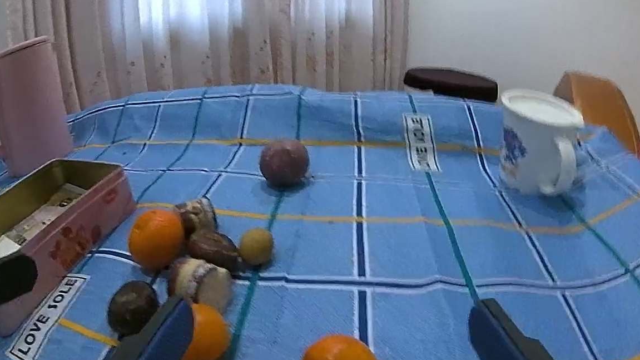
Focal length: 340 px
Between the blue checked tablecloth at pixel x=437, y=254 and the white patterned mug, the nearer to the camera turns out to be the blue checked tablecloth.
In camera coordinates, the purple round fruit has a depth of 33 centimetres.
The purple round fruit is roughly 5 centimetres across.
